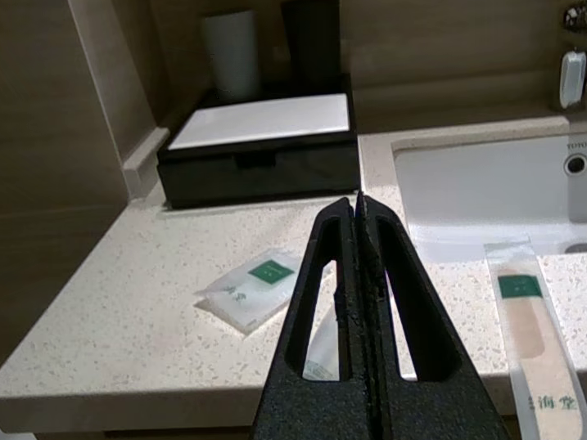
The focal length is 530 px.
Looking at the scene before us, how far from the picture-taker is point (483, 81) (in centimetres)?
77.0

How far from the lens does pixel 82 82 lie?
574 millimetres

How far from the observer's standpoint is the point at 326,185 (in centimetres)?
57.6

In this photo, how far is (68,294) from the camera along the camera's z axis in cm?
47.7

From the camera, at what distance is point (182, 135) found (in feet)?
2.04

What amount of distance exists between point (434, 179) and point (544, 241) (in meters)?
0.17

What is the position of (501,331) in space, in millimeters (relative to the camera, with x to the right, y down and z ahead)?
(143, 77, 356)

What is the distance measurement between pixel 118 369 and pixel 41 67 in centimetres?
35.7

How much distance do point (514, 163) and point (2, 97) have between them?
24.51 inches

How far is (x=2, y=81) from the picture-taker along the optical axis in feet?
1.91

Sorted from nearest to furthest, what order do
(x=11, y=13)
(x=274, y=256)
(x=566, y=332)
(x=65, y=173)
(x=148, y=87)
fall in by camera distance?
(x=566, y=332)
(x=274, y=256)
(x=11, y=13)
(x=65, y=173)
(x=148, y=87)

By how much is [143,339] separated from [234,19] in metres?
0.43

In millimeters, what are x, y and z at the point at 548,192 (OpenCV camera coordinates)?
(347, -37, 713)

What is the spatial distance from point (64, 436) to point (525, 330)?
35.9 centimetres

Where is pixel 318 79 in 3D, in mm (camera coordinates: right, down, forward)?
(35, -189, 723)

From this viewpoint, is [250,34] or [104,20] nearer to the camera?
[104,20]

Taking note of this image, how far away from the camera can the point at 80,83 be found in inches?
22.65

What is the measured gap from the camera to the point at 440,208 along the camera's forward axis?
0.73m

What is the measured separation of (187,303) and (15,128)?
328 millimetres

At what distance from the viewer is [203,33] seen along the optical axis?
2.261 ft

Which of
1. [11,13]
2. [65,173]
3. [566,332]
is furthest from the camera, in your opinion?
[65,173]

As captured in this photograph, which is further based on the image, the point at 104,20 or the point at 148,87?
the point at 148,87

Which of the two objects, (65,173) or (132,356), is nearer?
(132,356)
